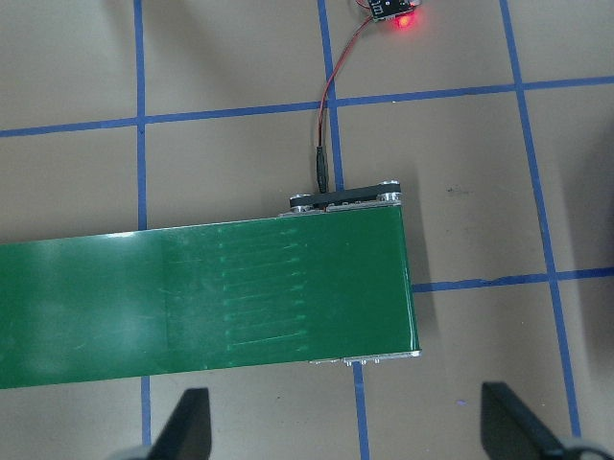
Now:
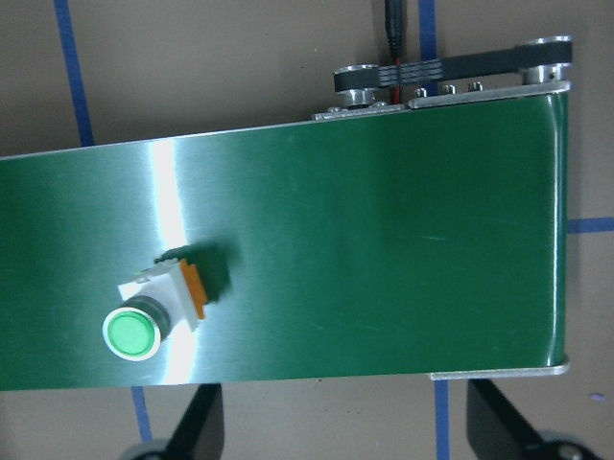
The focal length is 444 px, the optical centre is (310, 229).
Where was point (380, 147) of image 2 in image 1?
[312, 229]
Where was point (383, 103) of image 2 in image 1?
[313, 210]
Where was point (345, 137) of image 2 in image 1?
[295, 225]
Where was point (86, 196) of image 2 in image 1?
[152, 255]
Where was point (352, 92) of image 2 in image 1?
[299, 207]
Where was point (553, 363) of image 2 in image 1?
[413, 349]
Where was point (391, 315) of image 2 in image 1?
[321, 322]
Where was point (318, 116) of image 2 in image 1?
[280, 215]
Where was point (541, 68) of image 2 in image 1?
[387, 194]
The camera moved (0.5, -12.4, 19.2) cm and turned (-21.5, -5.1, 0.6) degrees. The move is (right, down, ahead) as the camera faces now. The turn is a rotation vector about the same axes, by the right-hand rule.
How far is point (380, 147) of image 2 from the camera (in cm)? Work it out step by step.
In image 1: (312, 229)
Lens distortion: small
Corrected for the turn = (312, 229) rotated by (21.5, 5.1, -0.6) degrees = (353, 53)
Parallax in y = 53 - 147 = -94 px
Pixels from centre = 53 - 229 = -176 px
Depth = (focal length · move down - pixels from centre · move ahead) / parallax = (444 · (-12.4) - (-176) · 19.2) / (-94) = (-5505.6 - (-3379.2)) / (-94) = -2126.4 / (-94) = 22.6 cm
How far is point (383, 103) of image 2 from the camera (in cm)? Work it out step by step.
In image 1: (313, 210)
Lens distortion: small
Corrected for the turn = (313, 210) rotated by (21.5, 5.1, -0.6) degrees = (354, 31)
Parallax in y = 31 - 103 = -72 px
Pixels from centre = 31 - 229 = -198 px
Depth = (focal length · move down - pixels from centre · move ahead) / parallax = (444 · (-12.4) - (-198) · 19.2) / (-72) = (-5505.6 - (-3801.6)) / (-72) = -1704 / (-72) = 23.7 cm
